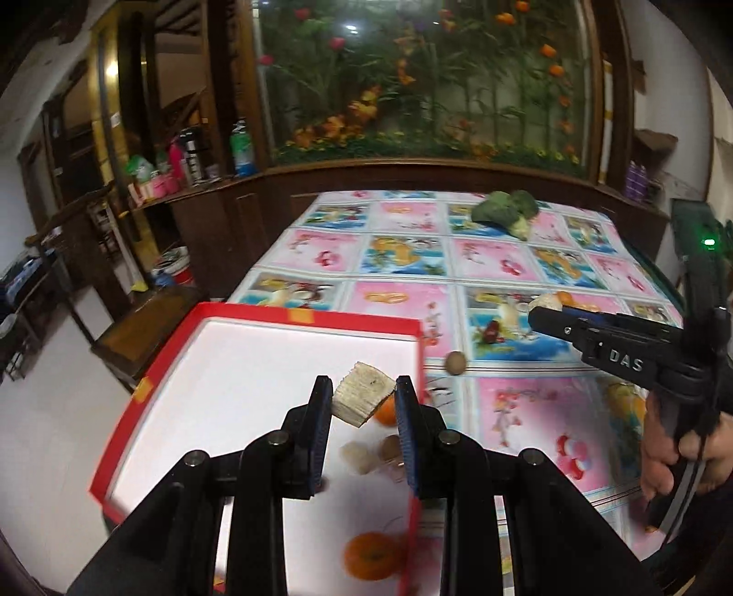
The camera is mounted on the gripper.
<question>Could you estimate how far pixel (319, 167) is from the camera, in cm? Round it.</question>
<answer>About 122 centimetres</answer>
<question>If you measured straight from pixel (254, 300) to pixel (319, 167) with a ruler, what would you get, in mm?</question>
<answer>About 1101 millimetres</answer>
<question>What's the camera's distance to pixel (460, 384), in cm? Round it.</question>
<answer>About 24 centimetres</answer>
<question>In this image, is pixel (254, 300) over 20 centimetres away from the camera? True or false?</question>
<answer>True</answer>
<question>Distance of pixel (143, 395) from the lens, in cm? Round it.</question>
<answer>About 21 centimetres</answer>
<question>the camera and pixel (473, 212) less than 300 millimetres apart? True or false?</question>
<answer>False</answer>
